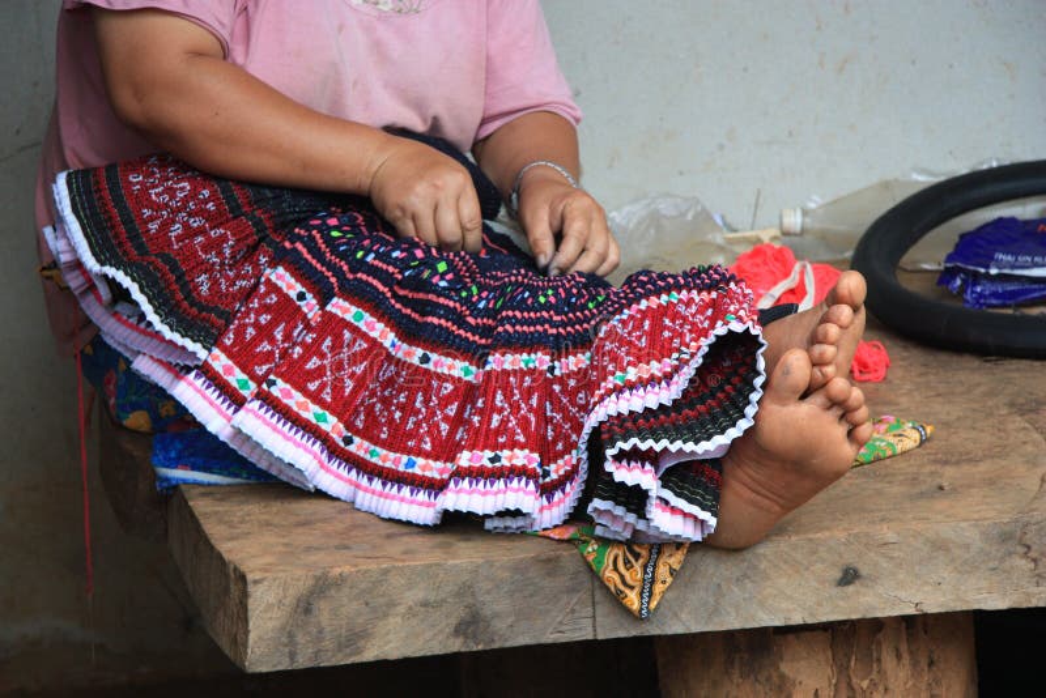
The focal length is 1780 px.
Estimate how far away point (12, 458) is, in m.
2.207
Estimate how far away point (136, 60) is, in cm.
152.3
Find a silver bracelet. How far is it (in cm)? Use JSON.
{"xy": [524, 171], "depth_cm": 178.3}
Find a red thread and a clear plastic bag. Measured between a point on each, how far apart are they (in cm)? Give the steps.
Red thread: pixel (84, 472), depth ≈ 165.0 cm
Clear plastic bag: pixel (674, 235), depth ≈ 230.7 cm
Gap across the image ≈ 65.7 cm
Depth gap = 230.7 − 165.0 = 65.7 cm
Straight-line distance = √(gap across the image² + depth gap²) = √(65.7² + 65.7²) = 92.9 cm
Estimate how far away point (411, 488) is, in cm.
147.1
